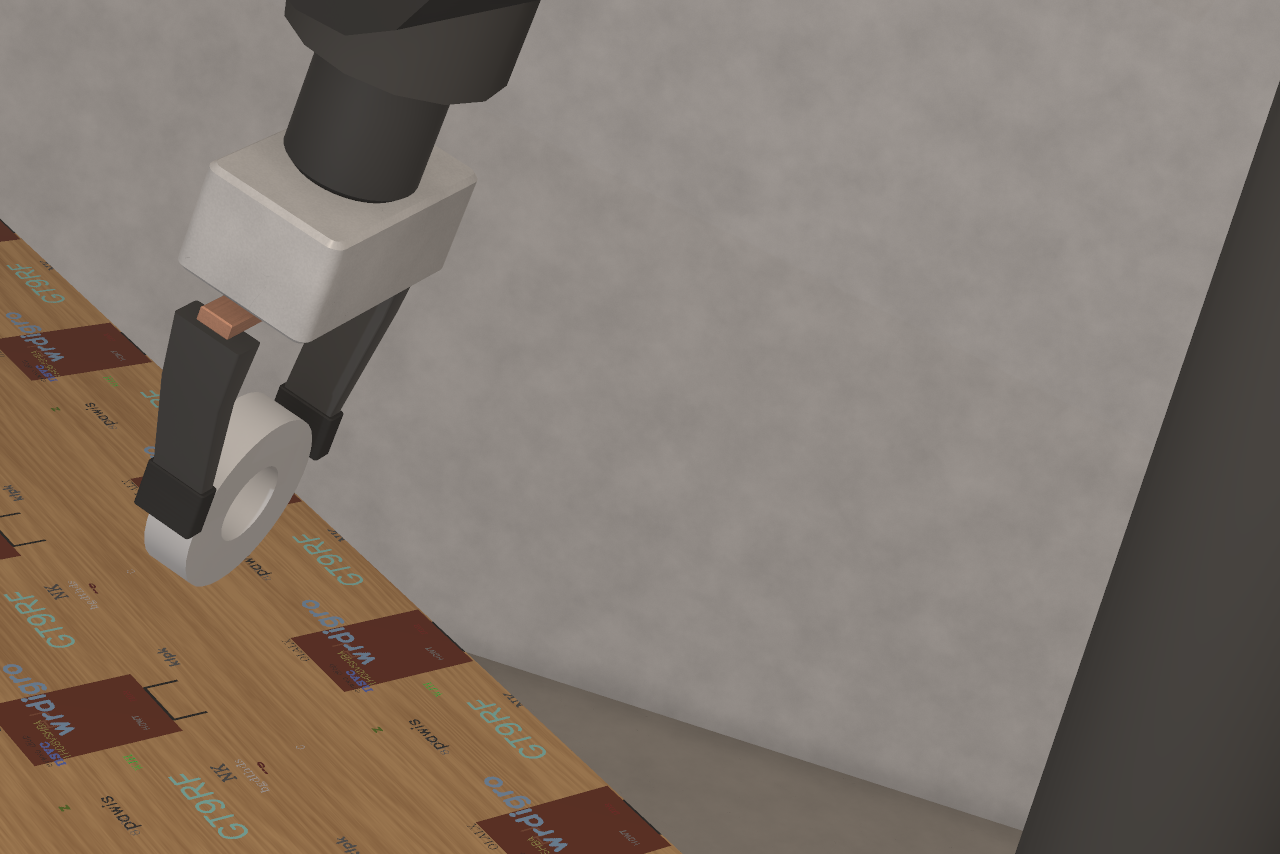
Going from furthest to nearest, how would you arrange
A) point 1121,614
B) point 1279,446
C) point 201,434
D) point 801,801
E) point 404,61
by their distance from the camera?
point 801,801
point 201,434
point 404,61
point 1121,614
point 1279,446

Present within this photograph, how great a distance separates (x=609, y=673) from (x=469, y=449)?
0.285 m

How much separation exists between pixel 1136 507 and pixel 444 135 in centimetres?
223.2

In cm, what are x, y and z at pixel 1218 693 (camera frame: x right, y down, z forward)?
(15.1, 7.0, 78.7)

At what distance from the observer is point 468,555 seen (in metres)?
3.186

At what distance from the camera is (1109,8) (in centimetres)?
275.3

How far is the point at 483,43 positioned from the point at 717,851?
2113 mm

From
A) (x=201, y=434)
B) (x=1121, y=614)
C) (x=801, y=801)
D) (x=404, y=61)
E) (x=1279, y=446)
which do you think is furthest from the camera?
(x=801, y=801)

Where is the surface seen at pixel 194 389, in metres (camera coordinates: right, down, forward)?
(-0.149, -0.013, 1.005)

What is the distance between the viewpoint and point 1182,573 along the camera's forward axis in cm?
78.3

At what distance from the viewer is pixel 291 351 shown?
314.8cm

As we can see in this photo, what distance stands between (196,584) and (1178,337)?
6.246 feet

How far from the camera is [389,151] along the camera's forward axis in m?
0.987

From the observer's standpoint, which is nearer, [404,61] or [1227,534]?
[1227,534]

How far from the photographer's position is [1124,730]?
808 millimetres

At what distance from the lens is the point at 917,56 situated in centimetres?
282.4

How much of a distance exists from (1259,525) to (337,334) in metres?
0.430

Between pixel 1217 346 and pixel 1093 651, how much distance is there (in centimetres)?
10.2

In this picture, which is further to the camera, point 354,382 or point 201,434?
point 354,382

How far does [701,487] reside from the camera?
307.3 cm

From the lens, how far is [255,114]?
304.9 centimetres

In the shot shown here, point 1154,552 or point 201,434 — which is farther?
point 201,434

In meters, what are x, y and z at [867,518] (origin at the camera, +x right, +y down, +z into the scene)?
(0.229, 0.092, 3.033)
